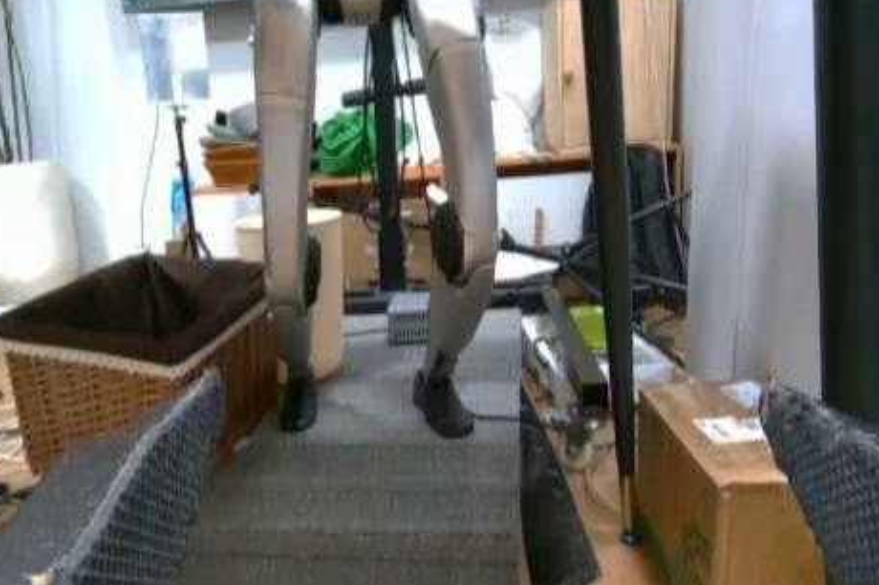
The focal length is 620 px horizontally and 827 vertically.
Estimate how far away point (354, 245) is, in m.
2.120
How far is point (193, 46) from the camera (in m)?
2.006
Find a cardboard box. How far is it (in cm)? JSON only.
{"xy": [721, 522], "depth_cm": 73.7}
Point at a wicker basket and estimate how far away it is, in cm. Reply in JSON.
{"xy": [75, 394], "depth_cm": 97.5}
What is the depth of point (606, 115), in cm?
82.4
